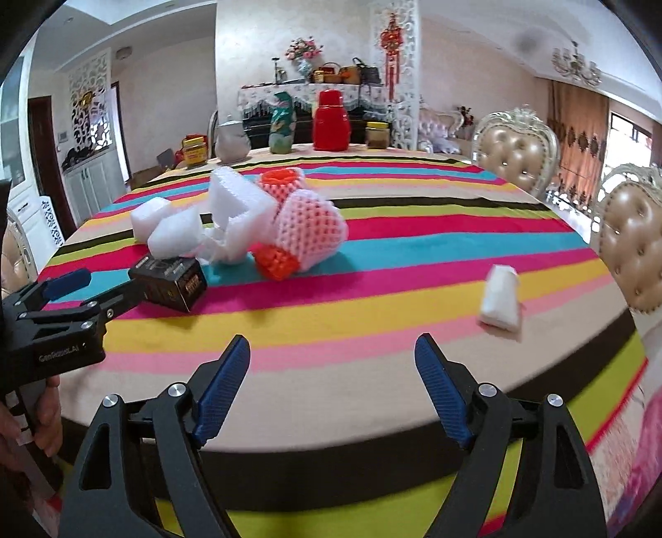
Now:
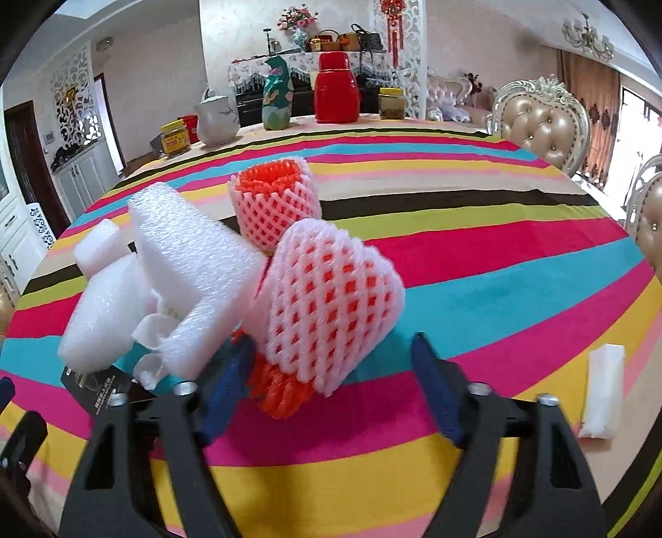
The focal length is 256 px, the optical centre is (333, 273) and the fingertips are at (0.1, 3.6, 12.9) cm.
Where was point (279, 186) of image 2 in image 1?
[286, 181]
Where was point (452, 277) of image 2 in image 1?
[390, 236]
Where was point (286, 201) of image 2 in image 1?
[289, 190]
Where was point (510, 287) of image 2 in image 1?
[431, 244]
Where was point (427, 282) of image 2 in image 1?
[372, 238]
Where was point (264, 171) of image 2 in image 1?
[276, 174]
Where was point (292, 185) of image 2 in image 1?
[293, 181]
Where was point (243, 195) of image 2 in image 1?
[264, 185]
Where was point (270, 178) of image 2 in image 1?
[280, 177]
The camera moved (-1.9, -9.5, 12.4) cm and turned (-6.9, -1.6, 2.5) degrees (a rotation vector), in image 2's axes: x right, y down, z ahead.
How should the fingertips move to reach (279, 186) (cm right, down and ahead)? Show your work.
Match in image 1: (286, 181)
Lens distortion: too large to triangulate
Depth by eye ≈ 19.3 cm
Right of the camera ≈ -4.3 cm
Down from the camera ≈ -7.0 cm
Offset = (right, down, depth) - fingertips = (-4.3, -7.0, 19.3) - (0.1, 3.6, 12.9) = (-4.4, -10.6, 6.4) cm
Between the fingers? no
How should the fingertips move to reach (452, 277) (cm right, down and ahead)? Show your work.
Match in image 1: (390, 236)
Lens distortion: small
With the camera's turn undone = (390, 236) rotated by (6.9, 1.6, -2.5) degrees = (397, 201)
Shift in y = 201 - 277 = -76 px
Pixels from centre = 201 - 273 = -72 px
Depth = (focal length * move down - pixels from centre * move ahead) / shift = (256 * (-9.5) - (-72) * 12.4) / (-76) = (-2432 - (-892.8)) / (-76) = -1539.2 / (-76) = 20.3 cm
Right of the camera ≈ 10.2 cm
Down from the camera ≈ 0.3 cm
Offset = (right, down, depth) - fingertips = (10.2, 0.3, 20.3) - (0.1, 3.6, 12.9) = (10.1, -3.3, 7.4) cm
Between the fingers? no
